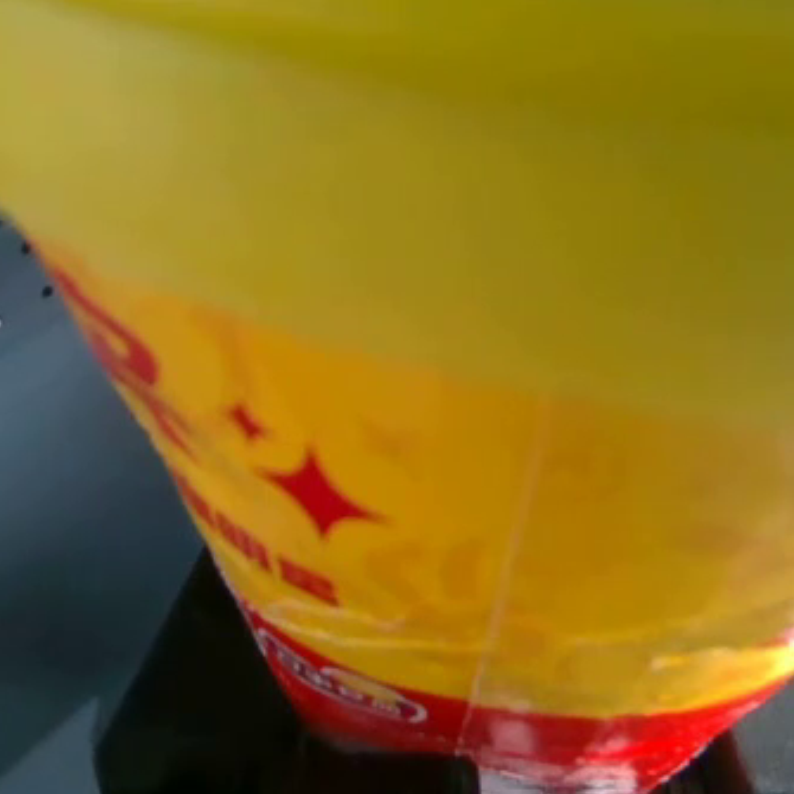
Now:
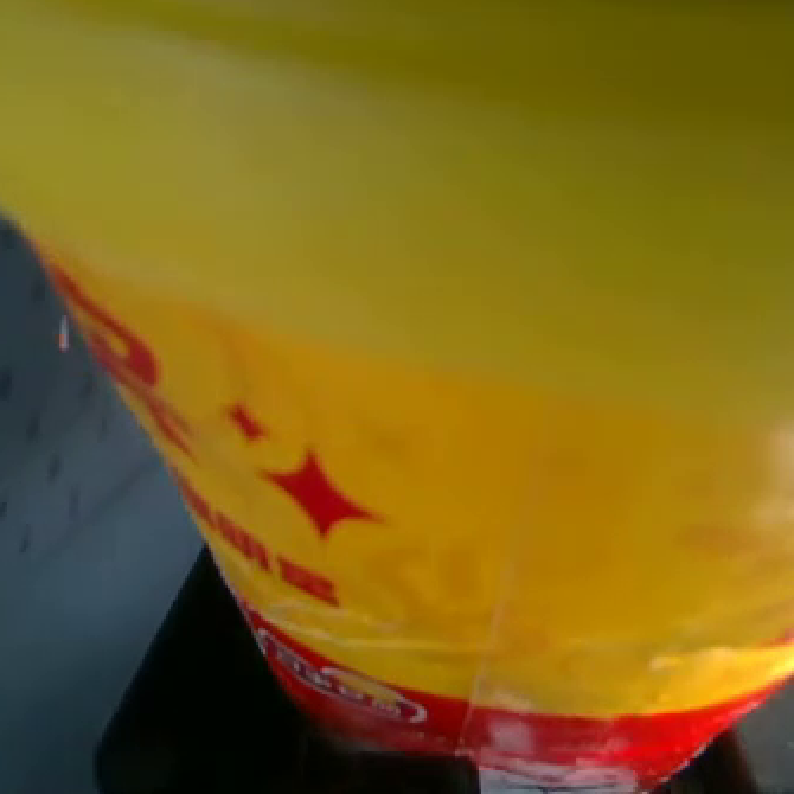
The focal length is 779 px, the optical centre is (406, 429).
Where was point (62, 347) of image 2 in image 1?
hidden
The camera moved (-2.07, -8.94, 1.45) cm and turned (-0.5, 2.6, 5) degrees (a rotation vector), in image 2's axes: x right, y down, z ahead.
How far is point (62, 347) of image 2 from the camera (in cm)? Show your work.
In image 1: hidden, so can't triangulate
Depth by eye: about 27.0 cm
